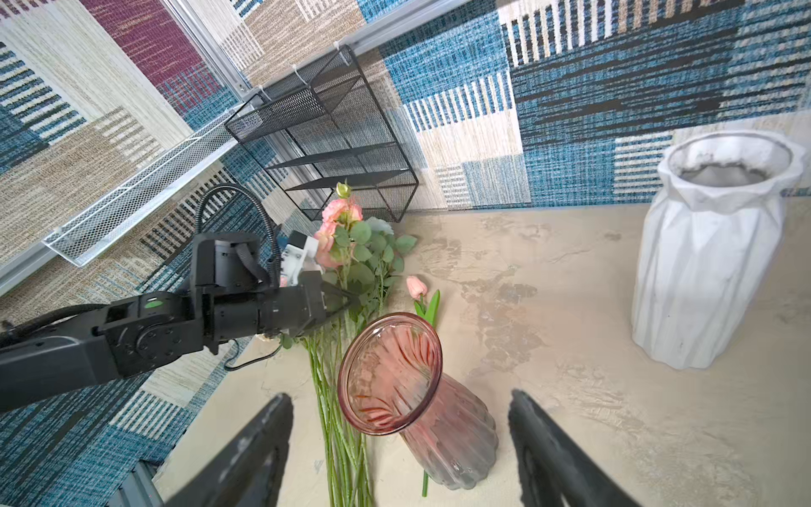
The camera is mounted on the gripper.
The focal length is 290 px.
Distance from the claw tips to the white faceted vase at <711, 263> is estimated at 10.8 inches.
